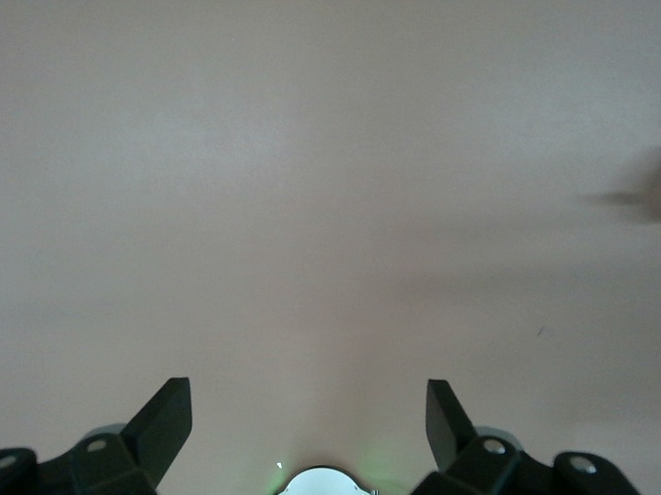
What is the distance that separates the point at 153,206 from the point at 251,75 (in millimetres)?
260

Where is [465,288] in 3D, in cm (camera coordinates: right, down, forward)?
(21.6, 6.0, 65.7)

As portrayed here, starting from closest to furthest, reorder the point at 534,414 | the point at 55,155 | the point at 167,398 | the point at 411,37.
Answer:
1. the point at 167,398
2. the point at 411,37
3. the point at 55,155
4. the point at 534,414

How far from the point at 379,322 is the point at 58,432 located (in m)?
0.623

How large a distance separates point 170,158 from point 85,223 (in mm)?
183

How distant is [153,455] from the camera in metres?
0.122

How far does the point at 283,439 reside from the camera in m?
0.720

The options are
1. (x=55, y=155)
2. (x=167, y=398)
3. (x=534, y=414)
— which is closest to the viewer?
(x=167, y=398)

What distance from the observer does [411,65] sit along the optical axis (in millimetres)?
595

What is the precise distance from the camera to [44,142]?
24.79 inches

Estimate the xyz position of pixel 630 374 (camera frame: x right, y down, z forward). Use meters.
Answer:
(0.507, 0.211, 0.678)

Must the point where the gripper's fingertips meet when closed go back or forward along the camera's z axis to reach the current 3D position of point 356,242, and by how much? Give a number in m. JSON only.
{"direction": "forward", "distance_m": 0.484}

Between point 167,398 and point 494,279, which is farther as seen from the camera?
point 494,279

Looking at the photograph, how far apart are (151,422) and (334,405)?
626 millimetres

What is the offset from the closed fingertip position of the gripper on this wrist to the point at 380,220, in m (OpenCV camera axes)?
(0.085, -0.113, 0.476)

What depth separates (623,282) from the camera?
648 millimetres

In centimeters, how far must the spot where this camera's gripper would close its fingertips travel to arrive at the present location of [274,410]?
59.6

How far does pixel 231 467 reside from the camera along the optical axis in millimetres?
734

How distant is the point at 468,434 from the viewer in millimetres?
115

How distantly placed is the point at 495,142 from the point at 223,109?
1.382ft

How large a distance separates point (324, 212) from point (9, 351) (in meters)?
0.608

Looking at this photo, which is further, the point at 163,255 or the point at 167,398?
the point at 163,255

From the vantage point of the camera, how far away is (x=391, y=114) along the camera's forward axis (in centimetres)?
60.9

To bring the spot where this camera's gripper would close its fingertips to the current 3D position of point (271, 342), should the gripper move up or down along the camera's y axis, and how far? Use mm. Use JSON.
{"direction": "down", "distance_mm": 93}

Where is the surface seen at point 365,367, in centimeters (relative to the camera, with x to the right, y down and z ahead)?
(5.4, 19.9, 68.9)

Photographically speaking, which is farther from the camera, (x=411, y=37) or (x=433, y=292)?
(x=433, y=292)

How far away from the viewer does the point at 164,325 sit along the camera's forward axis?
2.243 ft
